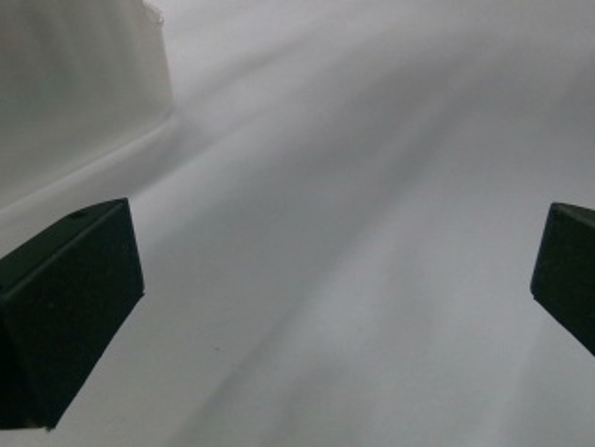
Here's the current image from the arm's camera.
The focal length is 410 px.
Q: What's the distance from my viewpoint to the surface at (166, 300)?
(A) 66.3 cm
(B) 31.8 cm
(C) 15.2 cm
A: (C)
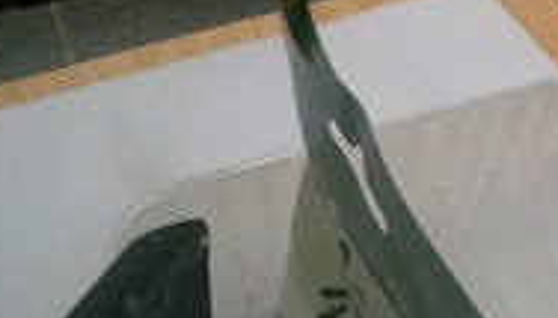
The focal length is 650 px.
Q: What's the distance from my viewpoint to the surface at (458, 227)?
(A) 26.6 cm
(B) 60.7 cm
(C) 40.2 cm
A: (A)
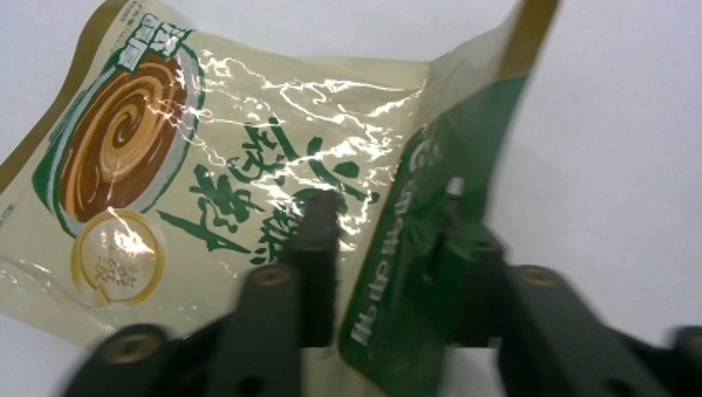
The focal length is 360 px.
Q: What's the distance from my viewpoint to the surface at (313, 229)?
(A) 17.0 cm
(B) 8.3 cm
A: (B)
